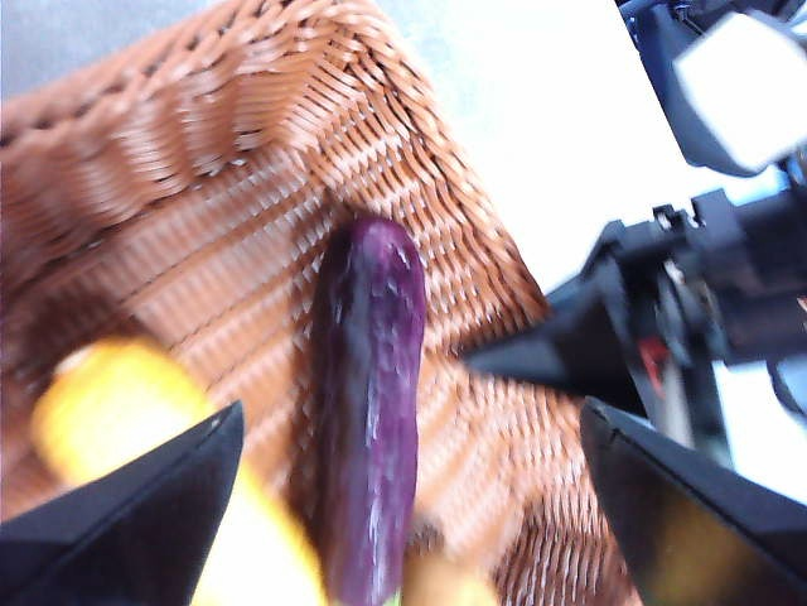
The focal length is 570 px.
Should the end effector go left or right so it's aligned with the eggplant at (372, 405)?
left
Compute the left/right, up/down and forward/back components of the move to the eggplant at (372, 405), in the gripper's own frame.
1.6 cm to the left, 4.2 cm down, 7.8 cm forward
